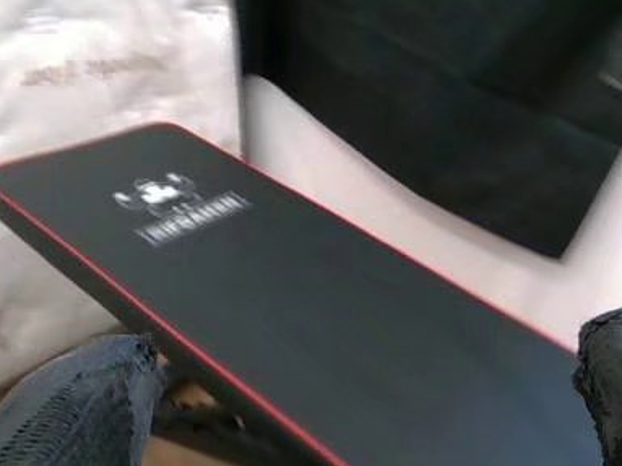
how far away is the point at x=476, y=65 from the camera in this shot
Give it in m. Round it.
0.89 m
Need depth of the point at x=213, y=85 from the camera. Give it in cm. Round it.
109 cm
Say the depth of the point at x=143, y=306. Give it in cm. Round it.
56 cm
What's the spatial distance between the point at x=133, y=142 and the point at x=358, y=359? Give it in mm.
414 mm
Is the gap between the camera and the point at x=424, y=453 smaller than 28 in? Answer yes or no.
Yes
